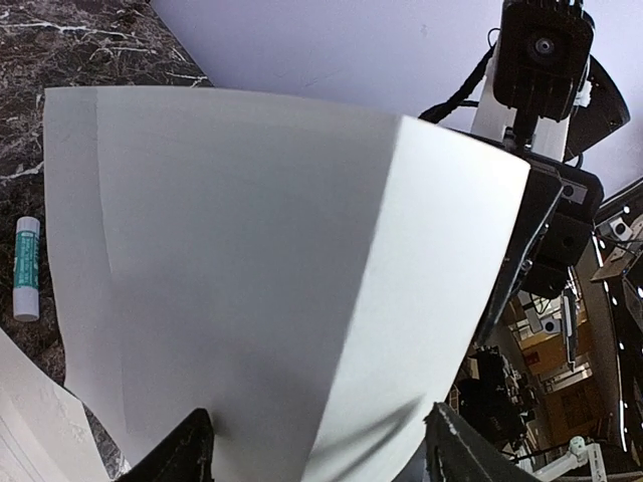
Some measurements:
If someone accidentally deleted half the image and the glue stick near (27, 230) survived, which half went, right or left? Right.
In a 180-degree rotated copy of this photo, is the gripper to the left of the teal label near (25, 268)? Yes.
